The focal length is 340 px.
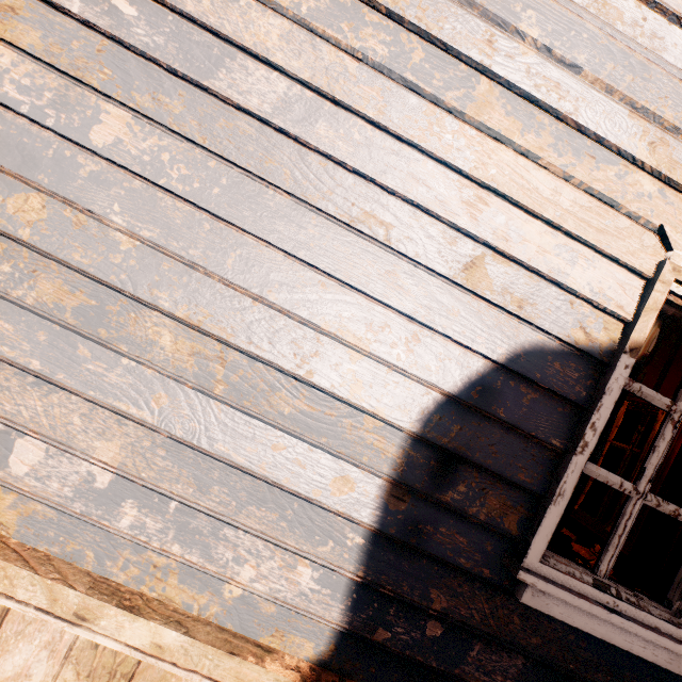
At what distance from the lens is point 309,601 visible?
1.40 meters

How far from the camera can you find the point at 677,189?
152 cm

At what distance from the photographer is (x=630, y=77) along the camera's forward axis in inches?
58.2

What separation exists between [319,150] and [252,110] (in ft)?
0.99

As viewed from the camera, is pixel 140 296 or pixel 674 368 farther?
pixel 674 368

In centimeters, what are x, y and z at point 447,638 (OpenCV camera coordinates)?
(45, 127, 146)

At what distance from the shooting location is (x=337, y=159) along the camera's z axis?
1.38 m

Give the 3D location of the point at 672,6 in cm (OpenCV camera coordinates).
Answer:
(145, -146, 149)

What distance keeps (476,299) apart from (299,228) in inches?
31.5

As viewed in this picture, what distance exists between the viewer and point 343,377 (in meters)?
1.40

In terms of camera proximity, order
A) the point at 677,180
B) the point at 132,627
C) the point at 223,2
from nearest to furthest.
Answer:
the point at 132,627
the point at 223,2
the point at 677,180

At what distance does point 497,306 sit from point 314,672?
5.47ft

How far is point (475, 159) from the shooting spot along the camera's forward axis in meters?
1.43

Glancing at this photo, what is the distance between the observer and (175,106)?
4.37ft

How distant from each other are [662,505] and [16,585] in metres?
2.67

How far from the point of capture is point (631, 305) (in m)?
1.50

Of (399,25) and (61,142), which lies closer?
(61,142)

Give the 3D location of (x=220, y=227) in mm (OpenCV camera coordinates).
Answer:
(-482, -453, 1360)

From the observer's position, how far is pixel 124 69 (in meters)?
1.32

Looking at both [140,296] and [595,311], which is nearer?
[140,296]

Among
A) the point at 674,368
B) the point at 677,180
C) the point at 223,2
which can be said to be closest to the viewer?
the point at 223,2

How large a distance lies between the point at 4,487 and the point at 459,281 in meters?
1.97

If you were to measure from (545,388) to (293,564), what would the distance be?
129 centimetres
